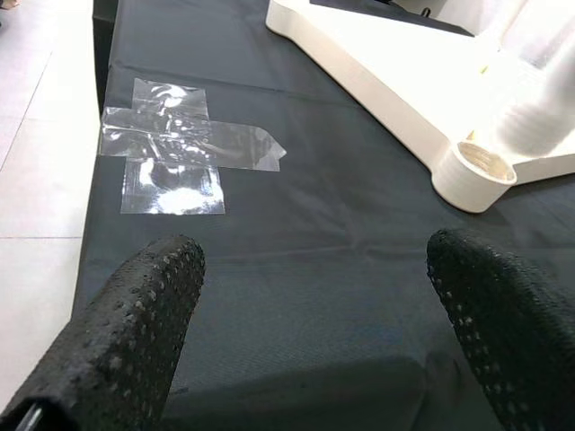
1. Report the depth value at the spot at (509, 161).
Depth: 31.3cm.
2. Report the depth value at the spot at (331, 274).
Depth: 21.7cm.
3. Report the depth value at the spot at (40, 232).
Depth: 94.7cm.
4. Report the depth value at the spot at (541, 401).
Depth: 6.0cm.
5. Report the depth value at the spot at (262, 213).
Depth: 23.8cm.
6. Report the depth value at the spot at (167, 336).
Depth: 7.5cm.
